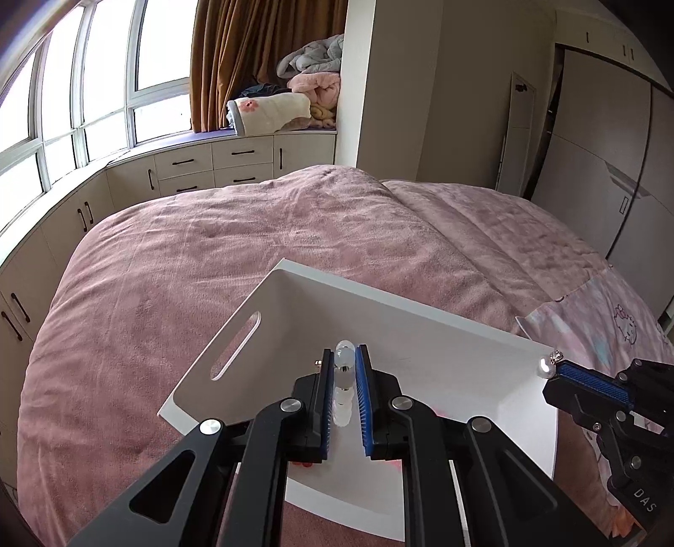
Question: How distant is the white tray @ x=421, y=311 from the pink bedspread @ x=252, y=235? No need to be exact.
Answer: 341 millimetres.

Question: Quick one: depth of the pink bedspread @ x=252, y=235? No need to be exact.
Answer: 441 millimetres.

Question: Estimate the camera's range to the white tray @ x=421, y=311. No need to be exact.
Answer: 212 millimetres.

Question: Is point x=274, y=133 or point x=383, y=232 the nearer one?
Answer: Point x=383, y=232.

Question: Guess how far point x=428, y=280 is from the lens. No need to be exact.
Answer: 331 millimetres.

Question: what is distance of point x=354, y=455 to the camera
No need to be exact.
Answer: 212 millimetres.

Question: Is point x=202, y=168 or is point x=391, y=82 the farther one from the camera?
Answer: Point x=202, y=168.

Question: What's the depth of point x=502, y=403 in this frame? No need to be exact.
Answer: 234 millimetres.

